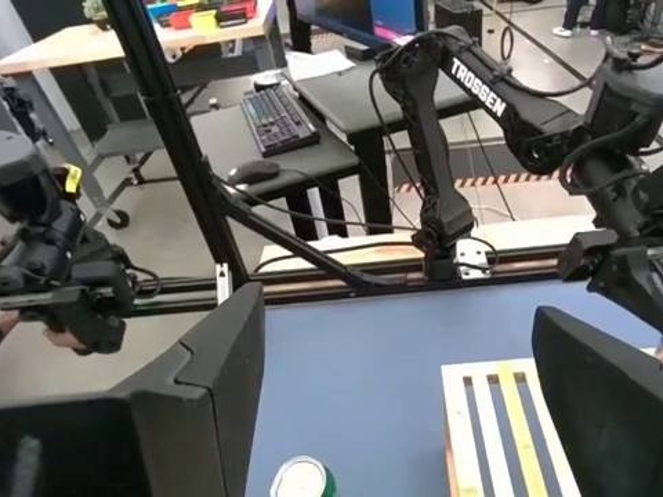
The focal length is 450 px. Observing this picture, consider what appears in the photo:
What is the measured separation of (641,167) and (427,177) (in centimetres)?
33.3

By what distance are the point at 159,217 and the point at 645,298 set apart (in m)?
2.739

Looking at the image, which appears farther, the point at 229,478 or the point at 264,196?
the point at 264,196

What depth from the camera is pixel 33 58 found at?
92.91 inches

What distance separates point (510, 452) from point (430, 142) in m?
0.447

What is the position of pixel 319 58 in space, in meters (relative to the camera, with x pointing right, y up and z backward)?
(-0.037, 0.661, -1.566)

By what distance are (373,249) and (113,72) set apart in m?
2.655

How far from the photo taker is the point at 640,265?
13.59 inches

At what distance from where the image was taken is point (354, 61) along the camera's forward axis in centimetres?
150.5

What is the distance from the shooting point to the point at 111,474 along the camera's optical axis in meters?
0.048

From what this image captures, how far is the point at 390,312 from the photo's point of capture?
0.749m

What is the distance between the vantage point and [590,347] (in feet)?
0.245

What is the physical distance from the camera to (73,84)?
3.120m

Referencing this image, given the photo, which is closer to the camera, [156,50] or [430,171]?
[156,50]

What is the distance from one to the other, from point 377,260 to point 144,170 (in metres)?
2.918

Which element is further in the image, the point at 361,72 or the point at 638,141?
the point at 361,72

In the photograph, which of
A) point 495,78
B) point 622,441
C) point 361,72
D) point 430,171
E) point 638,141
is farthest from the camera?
point 361,72

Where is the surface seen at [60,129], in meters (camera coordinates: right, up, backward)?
(-1.486, 0.660, -2.622)

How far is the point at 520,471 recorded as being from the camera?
14.26 inches

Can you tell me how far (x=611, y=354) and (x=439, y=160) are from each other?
0.640 metres

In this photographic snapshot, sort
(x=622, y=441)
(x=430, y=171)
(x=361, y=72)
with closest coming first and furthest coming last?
1. (x=622, y=441)
2. (x=430, y=171)
3. (x=361, y=72)

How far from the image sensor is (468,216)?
28.09 inches

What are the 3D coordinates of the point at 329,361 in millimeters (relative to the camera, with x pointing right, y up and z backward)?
(-1, -174, -695)
